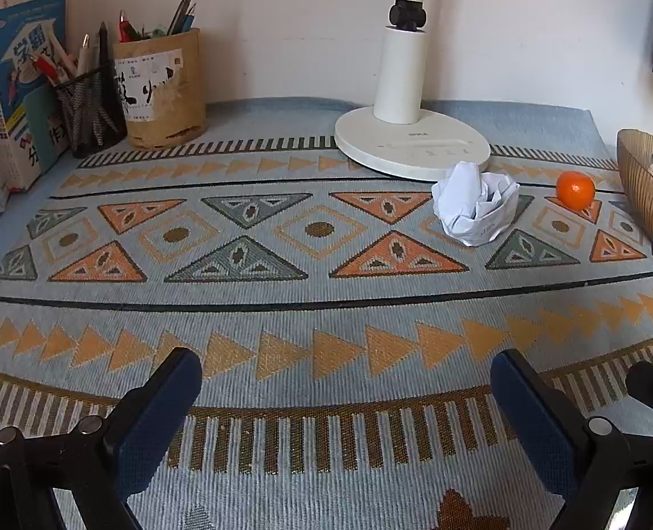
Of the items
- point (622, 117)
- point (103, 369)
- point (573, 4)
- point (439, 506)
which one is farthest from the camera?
point (622, 117)

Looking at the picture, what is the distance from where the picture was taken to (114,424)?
6.5 cm

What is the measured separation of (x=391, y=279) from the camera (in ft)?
0.66

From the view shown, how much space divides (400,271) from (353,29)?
30.0 cm

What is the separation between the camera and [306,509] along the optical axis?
0.366ft

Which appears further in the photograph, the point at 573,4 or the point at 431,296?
the point at 573,4

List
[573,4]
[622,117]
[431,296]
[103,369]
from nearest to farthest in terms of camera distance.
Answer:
1. [103,369]
2. [431,296]
3. [573,4]
4. [622,117]

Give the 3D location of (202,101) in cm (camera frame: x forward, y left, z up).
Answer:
(33.7, 13.8, 17.7)

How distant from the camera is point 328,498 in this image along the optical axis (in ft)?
0.38

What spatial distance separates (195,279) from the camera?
0.651ft

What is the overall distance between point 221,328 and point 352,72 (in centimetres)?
33.7

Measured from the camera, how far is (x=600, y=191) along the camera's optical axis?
0.969 feet

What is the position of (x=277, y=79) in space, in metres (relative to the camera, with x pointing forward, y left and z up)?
(0.372, 0.060, 0.220)

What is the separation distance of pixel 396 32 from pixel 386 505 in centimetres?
35.4

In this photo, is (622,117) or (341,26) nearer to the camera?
(341,26)

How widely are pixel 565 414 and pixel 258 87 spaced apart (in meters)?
0.43

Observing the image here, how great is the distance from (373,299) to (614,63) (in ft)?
1.76

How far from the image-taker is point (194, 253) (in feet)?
0.71

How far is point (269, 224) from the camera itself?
0.24 metres

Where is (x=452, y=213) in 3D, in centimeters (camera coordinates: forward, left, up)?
(20.2, -7.7, 3.1)

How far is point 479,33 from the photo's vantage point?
330 millimetres

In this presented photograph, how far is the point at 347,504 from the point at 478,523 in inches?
2.16

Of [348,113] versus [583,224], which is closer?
[583,224]
